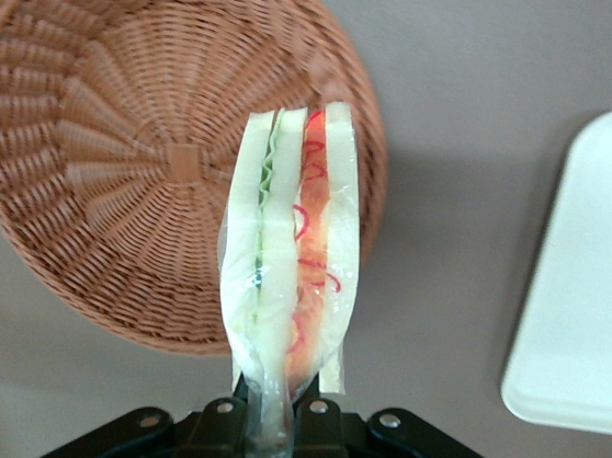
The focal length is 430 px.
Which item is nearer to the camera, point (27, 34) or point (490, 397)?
point (27, 34)

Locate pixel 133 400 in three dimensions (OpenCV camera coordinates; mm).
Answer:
(-178, 177, 437)

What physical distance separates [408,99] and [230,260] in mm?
209

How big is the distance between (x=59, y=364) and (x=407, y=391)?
1.141 feet

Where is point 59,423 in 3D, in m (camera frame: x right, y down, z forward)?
(-0.268, 0.212, 0.463)

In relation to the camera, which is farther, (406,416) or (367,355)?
(367,355)

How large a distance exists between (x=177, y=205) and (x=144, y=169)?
37 mm

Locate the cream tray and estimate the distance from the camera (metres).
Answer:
(599, 286), 0.326 metres

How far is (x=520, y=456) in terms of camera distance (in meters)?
0.39

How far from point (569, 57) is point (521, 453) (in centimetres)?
34.5

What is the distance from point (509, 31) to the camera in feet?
0.92

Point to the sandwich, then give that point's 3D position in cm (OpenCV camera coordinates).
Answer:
[290,265], at (-0.6, 1.3, 15.0)

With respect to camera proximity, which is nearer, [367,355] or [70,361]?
[367,355]

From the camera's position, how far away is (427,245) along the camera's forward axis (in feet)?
1.10

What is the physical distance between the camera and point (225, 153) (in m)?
0.32

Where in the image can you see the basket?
(128, 165)

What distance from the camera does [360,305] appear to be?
0.36 metres

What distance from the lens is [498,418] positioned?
380 mm

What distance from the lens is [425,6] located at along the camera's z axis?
0.925 feet

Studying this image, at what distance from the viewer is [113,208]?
0.35 m
